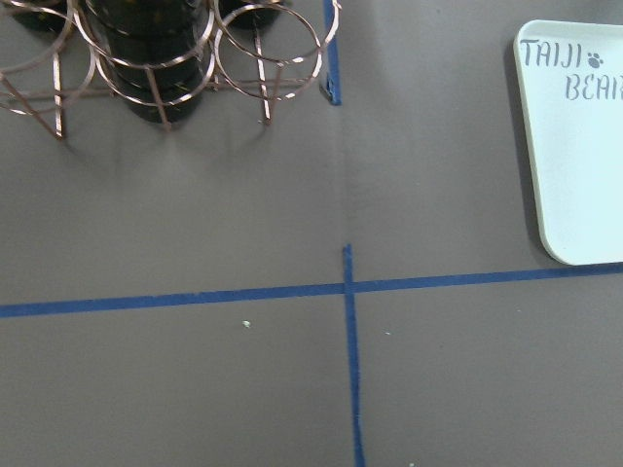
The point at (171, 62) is 10 cm above the tabletop.
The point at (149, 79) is 8 cm above the tabletop.
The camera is 40 cm above the tabletop.
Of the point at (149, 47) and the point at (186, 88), the point at (186, 88) is lower.
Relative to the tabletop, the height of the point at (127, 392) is 0 cm.
